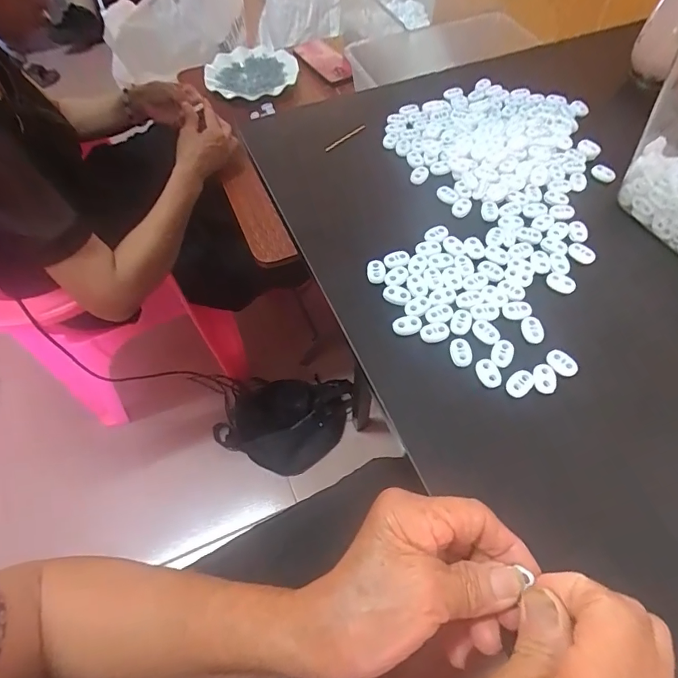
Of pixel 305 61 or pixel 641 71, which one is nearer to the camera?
pixel 641 71

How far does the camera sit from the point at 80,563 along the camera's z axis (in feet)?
0.94

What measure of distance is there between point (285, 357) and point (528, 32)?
79.3 cm

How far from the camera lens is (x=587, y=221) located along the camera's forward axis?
408 mm

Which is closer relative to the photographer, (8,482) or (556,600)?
(556,600)

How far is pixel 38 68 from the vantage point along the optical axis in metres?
2.15

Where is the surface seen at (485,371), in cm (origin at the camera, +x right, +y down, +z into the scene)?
(10.7, 2.3, 32.9)

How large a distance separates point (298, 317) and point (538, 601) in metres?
0.84

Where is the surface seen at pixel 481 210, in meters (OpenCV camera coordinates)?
(0.131, -0.118, 0.416)

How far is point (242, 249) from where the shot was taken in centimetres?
86.4

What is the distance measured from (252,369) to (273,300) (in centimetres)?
21.4

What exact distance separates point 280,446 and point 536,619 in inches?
33.20

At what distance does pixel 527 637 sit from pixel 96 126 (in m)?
1.03

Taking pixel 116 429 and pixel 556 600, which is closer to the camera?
pixel 556 600

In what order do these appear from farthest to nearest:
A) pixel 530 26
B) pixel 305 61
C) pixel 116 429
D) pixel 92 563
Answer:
pixel 116 429, pixel 305 61, pixel 530 26, pixel 92 563

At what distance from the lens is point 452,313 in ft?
1.17

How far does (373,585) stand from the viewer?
20.0 cm

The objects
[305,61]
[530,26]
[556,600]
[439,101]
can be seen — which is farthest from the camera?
[305,61]

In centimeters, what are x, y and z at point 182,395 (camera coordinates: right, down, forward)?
(-38.3, 13.8, 110.6)

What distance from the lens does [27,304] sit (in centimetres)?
68.2

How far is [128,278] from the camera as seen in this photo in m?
0.69

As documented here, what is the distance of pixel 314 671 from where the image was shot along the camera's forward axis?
7.97 inches

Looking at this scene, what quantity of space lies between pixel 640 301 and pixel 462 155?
210 millimetres
